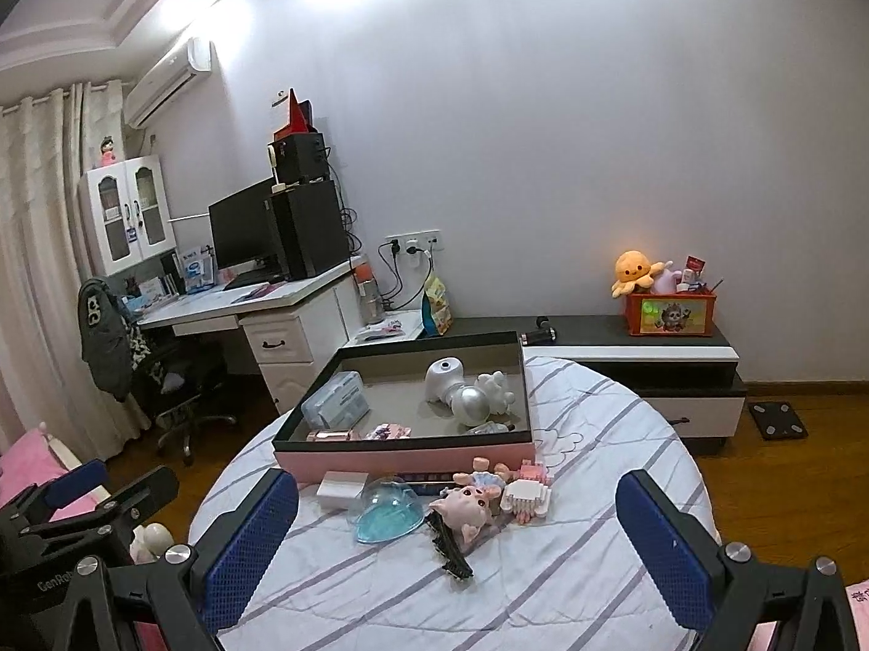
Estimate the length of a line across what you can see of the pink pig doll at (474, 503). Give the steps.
Physical size ≈ 5.3 cm
Opposite edges: (447, 526), (496, 486)
Apparent size = √((496 − 447)² + (526 − 486)²) = 63 px
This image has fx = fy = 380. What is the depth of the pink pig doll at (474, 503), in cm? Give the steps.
Depth = focal length × physical size ÷ apparent size = 380 × 5.3 ÷ 63 = 32.0 cm
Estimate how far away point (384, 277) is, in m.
1.638
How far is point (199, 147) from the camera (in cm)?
155.6
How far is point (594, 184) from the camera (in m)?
1.228
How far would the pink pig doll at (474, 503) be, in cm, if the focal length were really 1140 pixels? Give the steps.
Depth = focal length × physical size ÷ apparent size = 1140 × 5.3 ÷ 63 = 95.9 cm
